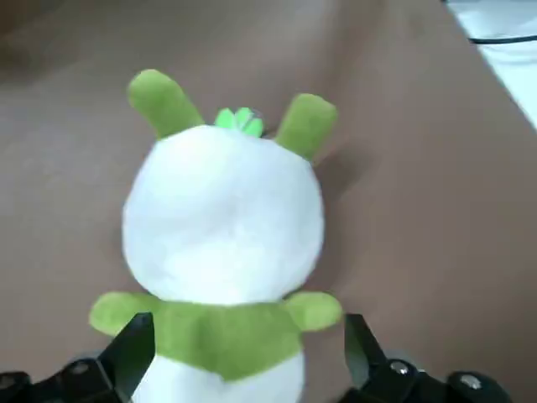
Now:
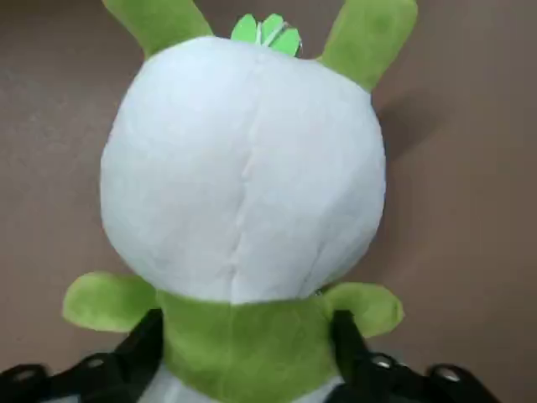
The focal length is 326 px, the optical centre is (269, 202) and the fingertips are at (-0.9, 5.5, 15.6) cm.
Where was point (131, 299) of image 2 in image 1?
[141, 308]
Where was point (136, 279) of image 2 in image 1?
[145, 294]
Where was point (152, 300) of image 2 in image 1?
[158, 307]
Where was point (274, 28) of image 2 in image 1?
[245, 118]
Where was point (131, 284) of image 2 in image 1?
[141, 297]
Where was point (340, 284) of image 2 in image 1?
[297, 293]
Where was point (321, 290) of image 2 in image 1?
[284, 297]
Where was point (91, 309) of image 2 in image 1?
[110, 317]
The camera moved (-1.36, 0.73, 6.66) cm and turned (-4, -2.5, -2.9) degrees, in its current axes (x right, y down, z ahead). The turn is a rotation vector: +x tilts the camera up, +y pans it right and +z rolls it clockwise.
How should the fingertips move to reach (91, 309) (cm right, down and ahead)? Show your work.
In image 1: (110, 317)
Lens distortion: small
Without the rotation = (110, 317) rotated by (4, 2.5, 2.9) degrees = (126, 283)
Shift in x = 126 − 91 = 35 px
Pixels from centre = 126 − 269 = -143 px
Depth = (focal length × move right − pixels from centre × move ahead) / shift = (326 × (-1.36) − (-143) × 6.66) / 35 = (-443.36 − (-952.38)) / 35 = 509.02 / 35 = 14.5 cm
Right of the camera = (x − centre x) × depth / focal length = (91 − 269) × 14.5 / 326 = -7.9 cm
Down from the camera = (y − centre y) × depth / focal length = (309 − 202) × 14.5 / 326 = 4.8 cm
From the fingertips = (right, down, depth) − fingertips = (-7.9, 4.8, 14.5) − (-0.9, 5.5, 15.6) = (-7.0, -0.7, -1.1) cm
Is that point where the fingertips would close? no
